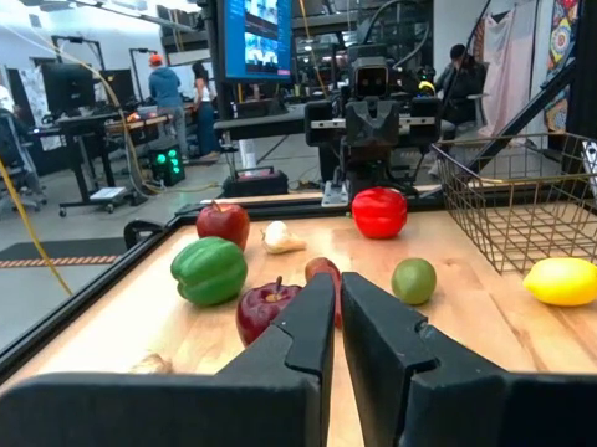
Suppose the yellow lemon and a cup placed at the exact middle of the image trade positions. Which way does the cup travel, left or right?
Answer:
right
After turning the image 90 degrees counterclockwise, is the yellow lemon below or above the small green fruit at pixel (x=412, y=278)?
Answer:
above
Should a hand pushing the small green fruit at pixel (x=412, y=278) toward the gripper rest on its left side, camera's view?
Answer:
no
